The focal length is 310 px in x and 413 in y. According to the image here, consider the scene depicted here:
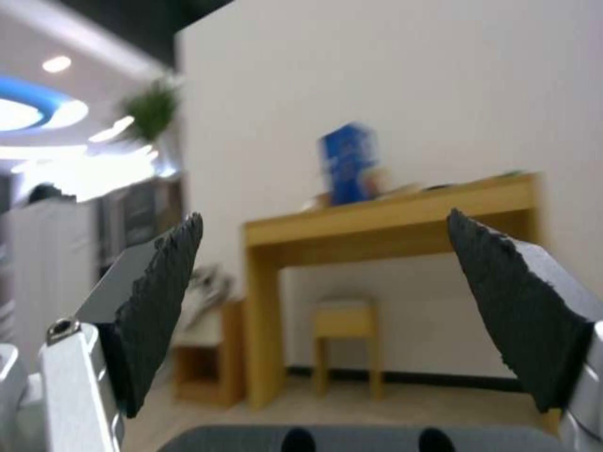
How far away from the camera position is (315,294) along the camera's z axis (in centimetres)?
204.5

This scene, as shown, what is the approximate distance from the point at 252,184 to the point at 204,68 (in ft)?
2.798

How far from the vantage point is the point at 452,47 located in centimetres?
164.7

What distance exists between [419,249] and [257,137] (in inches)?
49.27

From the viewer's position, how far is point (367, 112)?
1859mm

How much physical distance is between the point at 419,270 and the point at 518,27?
1.042 metres

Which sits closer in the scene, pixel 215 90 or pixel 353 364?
pixel 353 364

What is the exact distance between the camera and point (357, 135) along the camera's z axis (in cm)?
157.3

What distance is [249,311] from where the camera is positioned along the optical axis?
5.672 feet

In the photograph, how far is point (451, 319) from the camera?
1.694m

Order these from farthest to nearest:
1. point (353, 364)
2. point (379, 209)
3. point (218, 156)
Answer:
1. point (218, 156)
2. point (353, 364)
3. point (379, 209)

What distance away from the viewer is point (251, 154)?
2258 mm

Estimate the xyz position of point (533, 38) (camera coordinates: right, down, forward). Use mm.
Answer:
(1116, -674, 1490)

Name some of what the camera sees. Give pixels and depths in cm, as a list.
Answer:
- wooden desk [389, 216]: 145.8 cm
- small stool [344, 327]: 171.3 cm
- blue box [347, 162]: 156.9 cm

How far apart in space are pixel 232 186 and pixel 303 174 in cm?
61.3

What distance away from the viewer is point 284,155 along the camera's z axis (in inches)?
83.91

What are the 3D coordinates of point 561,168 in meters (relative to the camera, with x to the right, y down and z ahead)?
(1.228, -0.196, 1.458)

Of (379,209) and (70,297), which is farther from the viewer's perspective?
(70,297)
